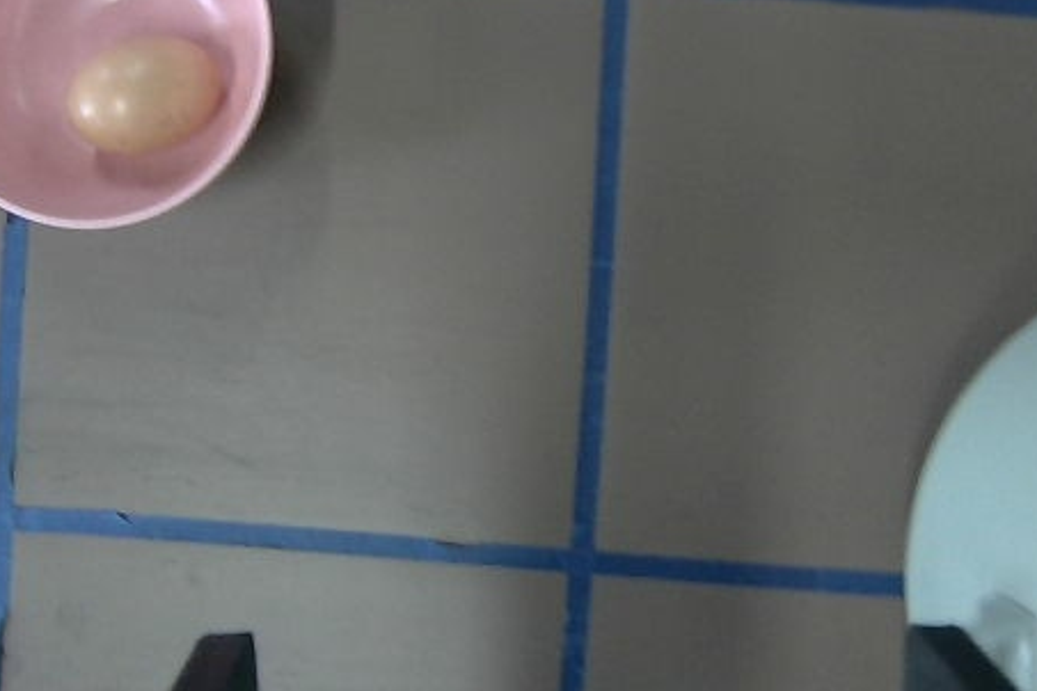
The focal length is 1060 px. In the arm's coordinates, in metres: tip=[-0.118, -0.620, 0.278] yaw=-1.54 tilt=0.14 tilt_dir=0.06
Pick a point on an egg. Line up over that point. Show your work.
Egg: pixel (145, 92)
Where the gripper would land: (529, 431)
Error right in the image ≈ -0.145 m
Error up in the image ≈ 0.136 m
Image right, in the arm's axes = (cos(yaw), sin(yaw)) = (cos(-1.54), sin(-1.54)) = (0.031, -1.000)
Image up, in the arm's axes = (-sin(yaw), cos(yaw)) = (1.000, 0.031)
Move = error right × image right + error up × image up = -0.145 × (0.031, -1.000) + 0.136 × (1.000, 0.031) = (0.132, 0.149) m
Goal = tip + move = (-0.118, -0.620) + (0.132, 0.149) = (0.014, -0.471) m
Length of the move = √(0.132² + 0.149²) = 0.199 m
Already lined up (within 0.02 m)? 0.199 ≥ 0.02, so no
